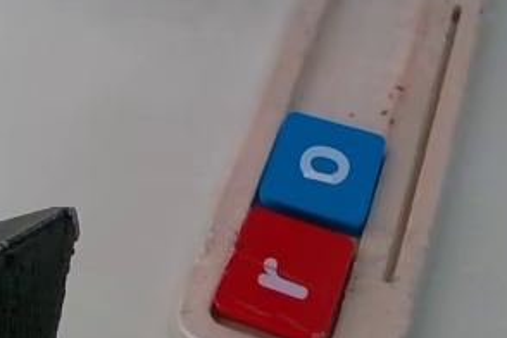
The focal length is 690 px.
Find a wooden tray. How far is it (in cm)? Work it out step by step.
Pixel: (380, 42)
Edge pixels: (251, 123), (443, 181)
Span in the image = sqrt((443 - 251)**2 + (181 - 123)**2) = 201 px
Actual span ~ 5.9 cm
Distance from the camera = focal length * actual span / span in the image = 690 * 5.9 / 201 = 20.3 cm
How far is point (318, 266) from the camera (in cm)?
18.0
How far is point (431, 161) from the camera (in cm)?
20.1
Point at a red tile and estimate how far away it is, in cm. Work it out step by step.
Pixel: (280, 290)
Edge pixels: (266, 333), (304, 222)
Span in the image = sqrt((304 - 266)**2 + (333 - 222)**2) = 117 px
Actual span ~ 3.2 cm
Distance from the camera = focal length * actual span / span in the image = 690 * 3.2 / 117 = 18.9 cm
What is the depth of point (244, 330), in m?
0.180
